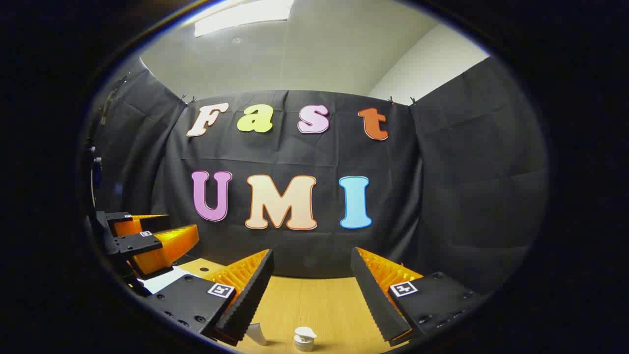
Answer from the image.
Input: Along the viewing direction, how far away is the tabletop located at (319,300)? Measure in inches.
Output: ~19.4 in.
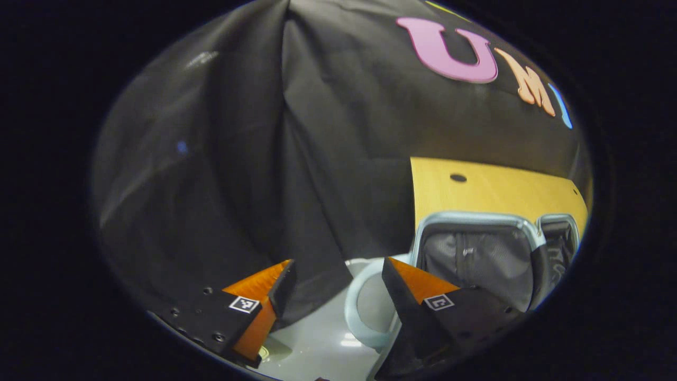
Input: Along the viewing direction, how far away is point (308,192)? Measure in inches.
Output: ~23.3 in.
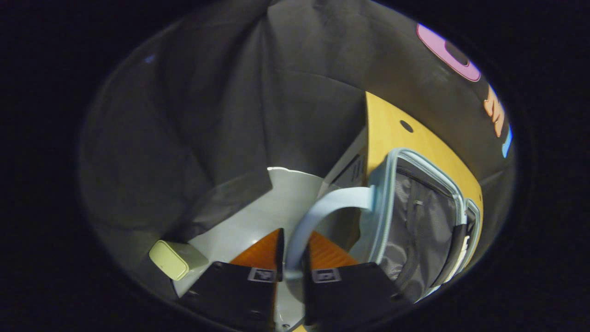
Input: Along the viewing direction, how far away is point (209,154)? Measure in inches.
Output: ~17.5 in.
